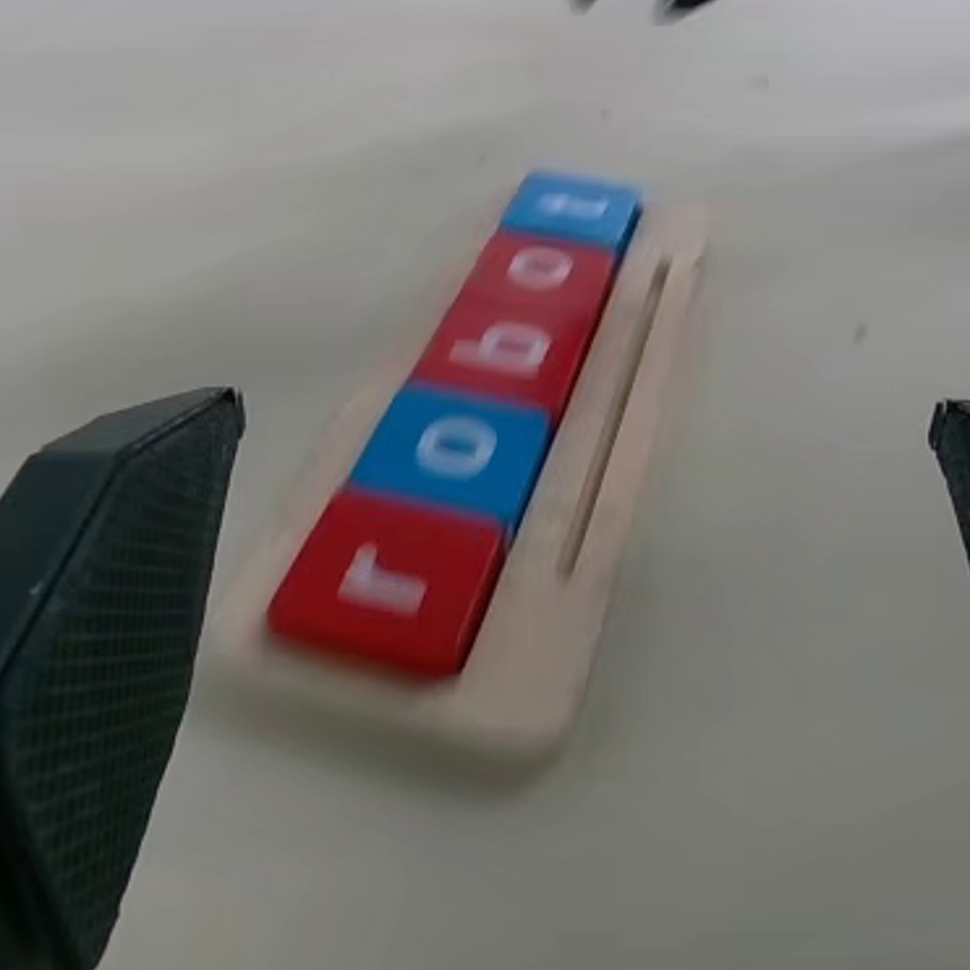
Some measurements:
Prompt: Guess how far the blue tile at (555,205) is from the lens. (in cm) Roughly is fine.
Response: About 27 cm

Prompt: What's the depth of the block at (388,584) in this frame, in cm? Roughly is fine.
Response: About 17 cm

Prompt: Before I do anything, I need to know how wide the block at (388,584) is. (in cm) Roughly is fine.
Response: About 3 cm

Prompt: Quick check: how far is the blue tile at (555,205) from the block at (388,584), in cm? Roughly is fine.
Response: About 13 cm

